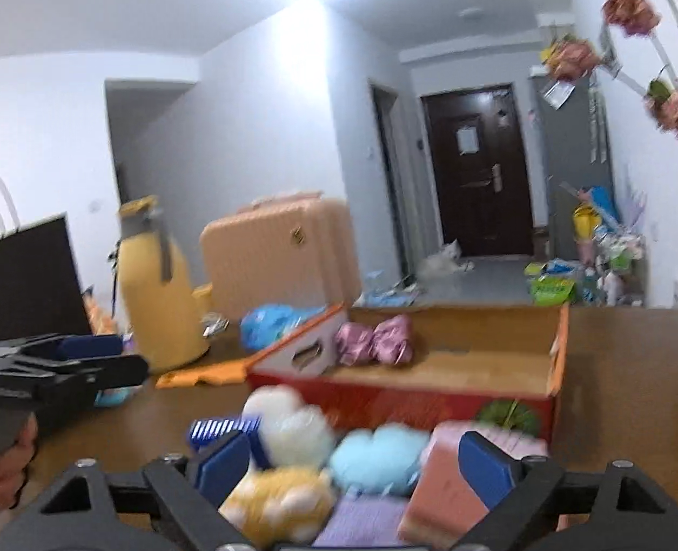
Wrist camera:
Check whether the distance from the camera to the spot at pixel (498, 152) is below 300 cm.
no
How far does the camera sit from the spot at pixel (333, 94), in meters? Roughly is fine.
2.93 m
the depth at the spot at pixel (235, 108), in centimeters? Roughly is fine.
326 cm
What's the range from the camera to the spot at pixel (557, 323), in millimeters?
448 mm
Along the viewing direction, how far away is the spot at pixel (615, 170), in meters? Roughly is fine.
2.24 m
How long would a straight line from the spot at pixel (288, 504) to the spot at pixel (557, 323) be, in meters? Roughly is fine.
0.39 m
